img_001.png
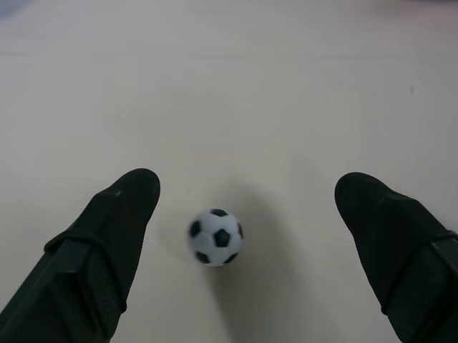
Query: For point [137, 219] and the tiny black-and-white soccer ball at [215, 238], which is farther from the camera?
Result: The tiny black-and-white soccer ball at [215, 238].
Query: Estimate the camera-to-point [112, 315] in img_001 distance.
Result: 6.7 cm.
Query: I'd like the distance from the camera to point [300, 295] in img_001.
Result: 10.0 cm.
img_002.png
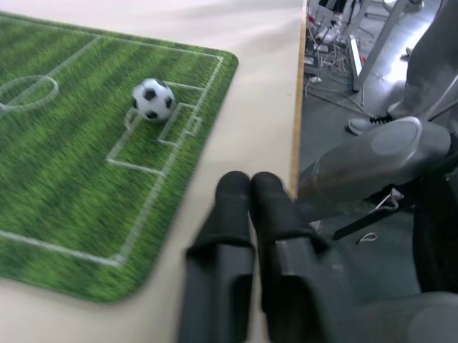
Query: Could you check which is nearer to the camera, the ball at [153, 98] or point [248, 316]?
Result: Point [248, 316].
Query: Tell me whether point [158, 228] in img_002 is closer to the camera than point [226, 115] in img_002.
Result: Yes.
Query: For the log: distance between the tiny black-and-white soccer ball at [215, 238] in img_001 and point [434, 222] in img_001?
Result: 7.1 cm.
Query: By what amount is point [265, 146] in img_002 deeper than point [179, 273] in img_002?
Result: 5.0 cm.
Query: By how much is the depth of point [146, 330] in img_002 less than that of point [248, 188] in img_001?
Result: 4.2 cm.
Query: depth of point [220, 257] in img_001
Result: 10.8 cm.
